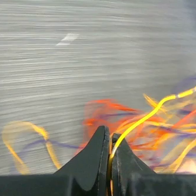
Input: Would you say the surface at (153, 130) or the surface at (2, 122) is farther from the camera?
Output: The surface at (153, 130).
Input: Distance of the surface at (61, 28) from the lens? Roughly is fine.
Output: 11 inches.
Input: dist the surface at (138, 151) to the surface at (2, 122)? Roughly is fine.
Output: 6 inches.
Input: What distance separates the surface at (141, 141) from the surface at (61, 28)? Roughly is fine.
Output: 6 inches.
